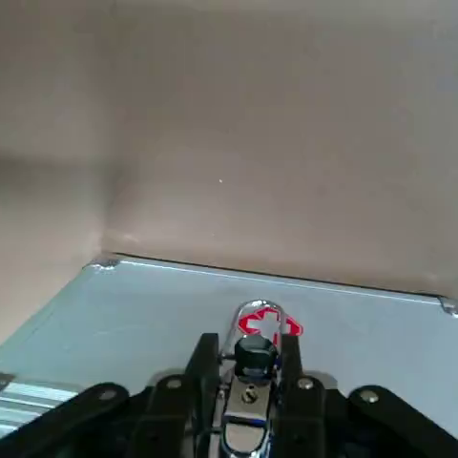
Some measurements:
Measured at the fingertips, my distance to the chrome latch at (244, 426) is 3.2 centimetres.
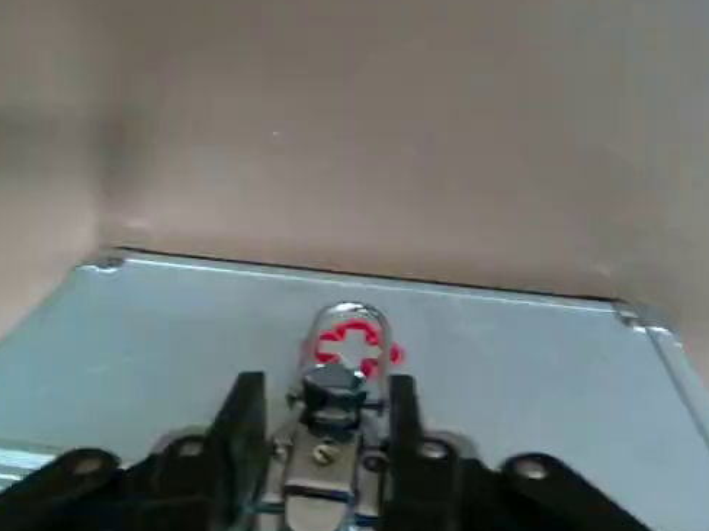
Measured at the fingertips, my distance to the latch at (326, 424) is 0.9 centimetres.
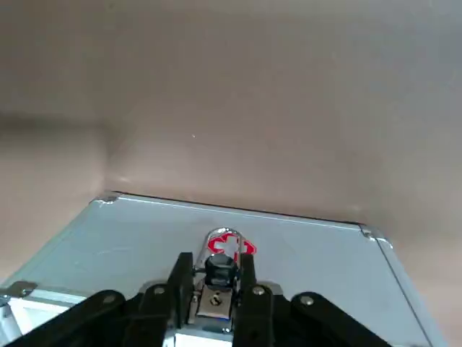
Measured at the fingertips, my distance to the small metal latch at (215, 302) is 2.3 centimetres.
